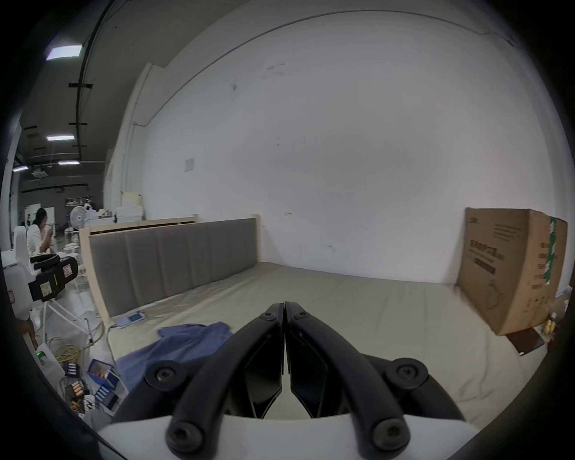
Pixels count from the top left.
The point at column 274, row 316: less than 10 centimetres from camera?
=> yes
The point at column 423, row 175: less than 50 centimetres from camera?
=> no
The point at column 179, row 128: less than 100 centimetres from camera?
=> no
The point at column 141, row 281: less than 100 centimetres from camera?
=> yes
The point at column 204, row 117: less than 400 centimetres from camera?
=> yes
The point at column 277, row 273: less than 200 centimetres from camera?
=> yes
